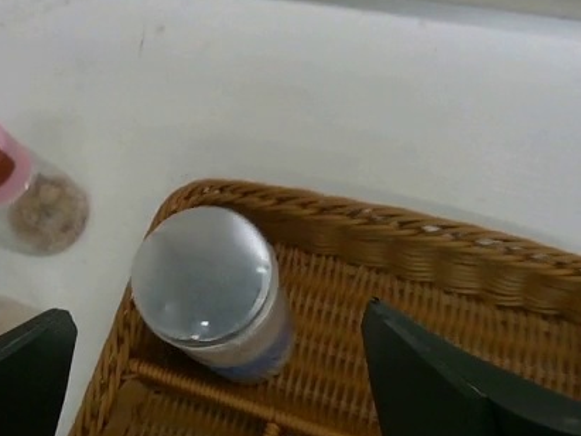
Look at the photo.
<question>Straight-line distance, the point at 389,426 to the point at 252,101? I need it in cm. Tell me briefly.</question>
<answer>They're about 34.9 cm apart.</answer>
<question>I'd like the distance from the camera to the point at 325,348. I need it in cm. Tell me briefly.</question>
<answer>About 35.4 cm.</answer>
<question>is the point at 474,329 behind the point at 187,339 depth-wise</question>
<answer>yes</answer>
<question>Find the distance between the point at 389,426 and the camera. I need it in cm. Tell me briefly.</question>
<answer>Roughly 12.2 cm.</answer>
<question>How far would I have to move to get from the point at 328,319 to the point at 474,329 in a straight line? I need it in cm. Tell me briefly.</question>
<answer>roughly 8.9 cm</answer>
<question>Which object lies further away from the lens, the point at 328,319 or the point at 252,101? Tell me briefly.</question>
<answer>I think the point at 252,101.</answer>
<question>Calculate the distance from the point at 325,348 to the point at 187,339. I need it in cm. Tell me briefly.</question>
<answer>Best guess: 15.8 cm.</answer>
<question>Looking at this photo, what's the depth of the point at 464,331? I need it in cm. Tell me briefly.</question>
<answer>Estimated at 35.0 cm.</answer>
